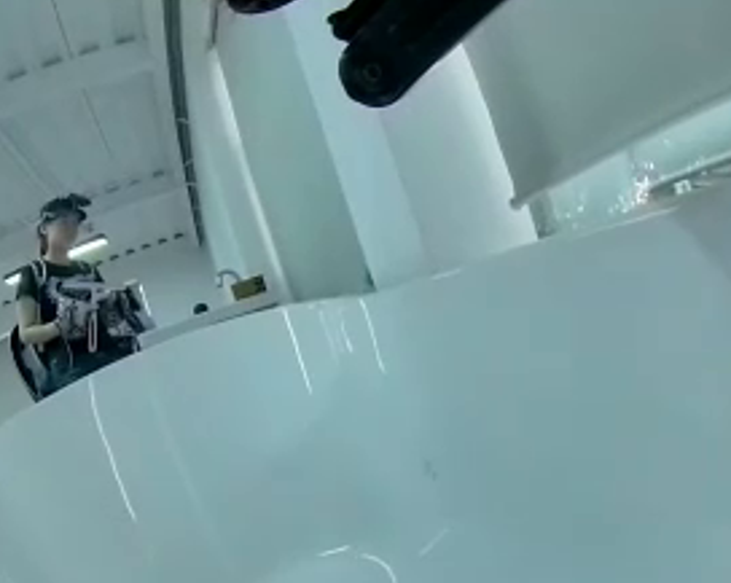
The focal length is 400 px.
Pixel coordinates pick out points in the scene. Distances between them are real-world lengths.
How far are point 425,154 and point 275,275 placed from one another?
1729 millimetres

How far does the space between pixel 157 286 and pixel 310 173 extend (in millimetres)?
4589

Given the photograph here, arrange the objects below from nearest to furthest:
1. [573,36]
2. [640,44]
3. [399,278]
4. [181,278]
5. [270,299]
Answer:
[640,44], [573,36], [399,278], [270,299], [181,278]

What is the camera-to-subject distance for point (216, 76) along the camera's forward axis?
7.665 ft

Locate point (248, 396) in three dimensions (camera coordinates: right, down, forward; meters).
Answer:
(-0.236, 0.199, 0.788)

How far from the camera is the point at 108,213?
3896mm

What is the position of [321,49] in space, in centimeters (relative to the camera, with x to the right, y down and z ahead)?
(-8.1, -39.9, 66.5)

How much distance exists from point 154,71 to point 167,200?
1902 millimetres

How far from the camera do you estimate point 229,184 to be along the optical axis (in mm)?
2236

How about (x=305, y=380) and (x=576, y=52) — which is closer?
(x=576, y=52)

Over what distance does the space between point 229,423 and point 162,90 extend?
279.5 centimetres

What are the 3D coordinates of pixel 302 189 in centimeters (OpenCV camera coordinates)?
(-22.6, -36.4, 149.5)

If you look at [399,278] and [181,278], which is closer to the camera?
[399,278]

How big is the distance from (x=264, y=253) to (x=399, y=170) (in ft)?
5.764

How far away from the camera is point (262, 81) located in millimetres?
1622

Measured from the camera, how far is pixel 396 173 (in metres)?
0.541

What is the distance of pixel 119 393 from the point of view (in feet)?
2.448

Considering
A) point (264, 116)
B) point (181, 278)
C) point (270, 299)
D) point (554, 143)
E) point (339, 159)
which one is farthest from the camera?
point (181, 278)

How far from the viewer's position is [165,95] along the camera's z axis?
2787 mm

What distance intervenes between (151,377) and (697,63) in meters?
0.969

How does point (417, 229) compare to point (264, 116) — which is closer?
point (417, 229)

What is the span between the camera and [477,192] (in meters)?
0.562

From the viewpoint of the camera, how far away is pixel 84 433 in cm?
69.2
